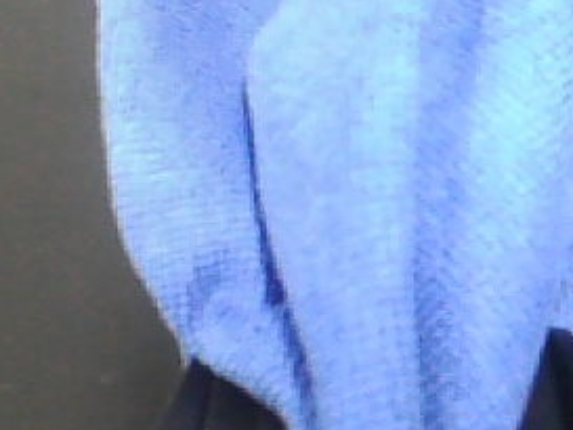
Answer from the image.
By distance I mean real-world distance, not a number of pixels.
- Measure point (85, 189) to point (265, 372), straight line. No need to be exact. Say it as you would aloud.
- Three hundred fifty-nine millimetres
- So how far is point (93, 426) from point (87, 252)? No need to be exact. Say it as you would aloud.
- Seventy-two millimetres
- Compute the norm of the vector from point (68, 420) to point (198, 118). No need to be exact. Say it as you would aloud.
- Three hundred millimetres
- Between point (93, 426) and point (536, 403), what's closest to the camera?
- Point (536, 403)
